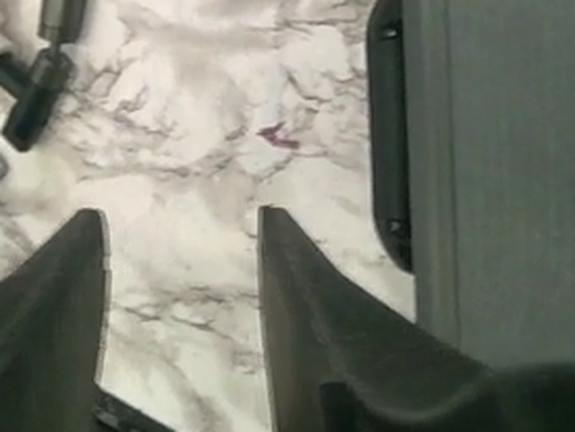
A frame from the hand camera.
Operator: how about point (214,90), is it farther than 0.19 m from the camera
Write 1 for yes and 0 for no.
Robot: 1
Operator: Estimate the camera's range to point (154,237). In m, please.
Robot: About 0.524 m from the camera.
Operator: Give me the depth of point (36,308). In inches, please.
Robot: 3.8 in or so.
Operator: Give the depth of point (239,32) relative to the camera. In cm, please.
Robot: I'd say 45.9 cm.
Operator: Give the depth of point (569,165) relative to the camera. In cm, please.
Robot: Roughly 27.4 cm from the viewpoint.
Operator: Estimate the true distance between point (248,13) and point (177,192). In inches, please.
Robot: roughly 4.8 in
